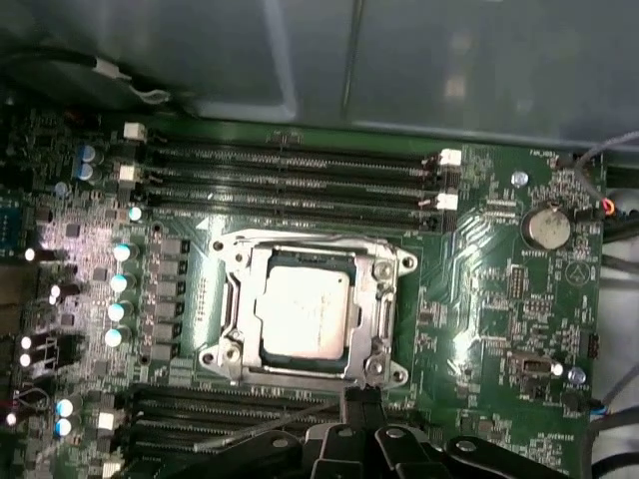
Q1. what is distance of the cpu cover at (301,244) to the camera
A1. The depth of the cpu cover at (301,244) is 19.4 cm.

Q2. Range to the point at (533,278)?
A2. The distance between the camera and the point at (533,278) comes out to 19.4 cm.

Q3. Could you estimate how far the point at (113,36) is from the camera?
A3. The range from the camera to the point at (113,36) is 13.7 cm.

